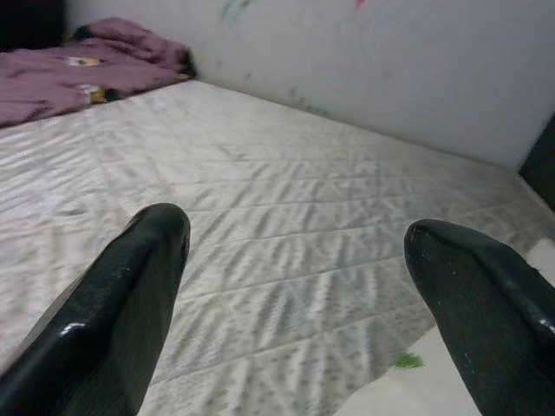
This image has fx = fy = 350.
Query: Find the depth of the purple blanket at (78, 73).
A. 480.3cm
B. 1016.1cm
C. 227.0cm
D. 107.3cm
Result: D.
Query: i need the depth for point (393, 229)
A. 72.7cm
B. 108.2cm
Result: A.
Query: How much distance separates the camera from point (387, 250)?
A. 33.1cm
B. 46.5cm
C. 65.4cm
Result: C.
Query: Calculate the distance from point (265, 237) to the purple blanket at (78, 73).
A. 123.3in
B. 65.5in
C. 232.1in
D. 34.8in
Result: D.
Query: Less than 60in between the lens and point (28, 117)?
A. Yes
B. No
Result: A.
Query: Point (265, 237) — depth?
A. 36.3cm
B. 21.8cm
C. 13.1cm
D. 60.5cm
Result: D.
